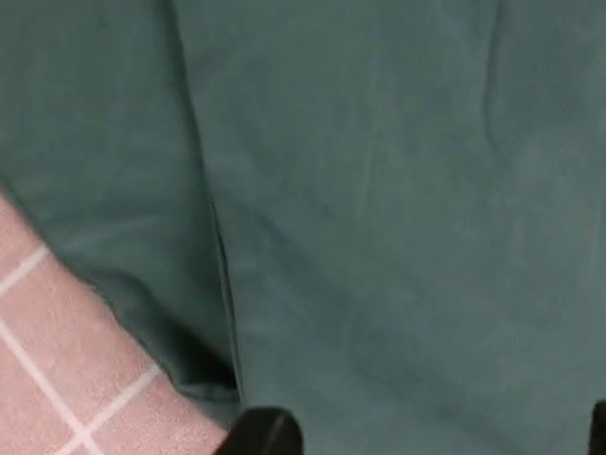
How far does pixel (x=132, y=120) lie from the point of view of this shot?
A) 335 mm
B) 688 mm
A
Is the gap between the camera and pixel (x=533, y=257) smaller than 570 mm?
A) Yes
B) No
A
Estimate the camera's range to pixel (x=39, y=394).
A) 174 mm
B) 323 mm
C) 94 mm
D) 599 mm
B
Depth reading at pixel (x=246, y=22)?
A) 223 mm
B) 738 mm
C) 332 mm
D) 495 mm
C
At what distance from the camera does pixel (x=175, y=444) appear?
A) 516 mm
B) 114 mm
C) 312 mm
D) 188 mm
C
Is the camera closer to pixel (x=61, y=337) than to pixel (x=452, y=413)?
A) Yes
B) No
B
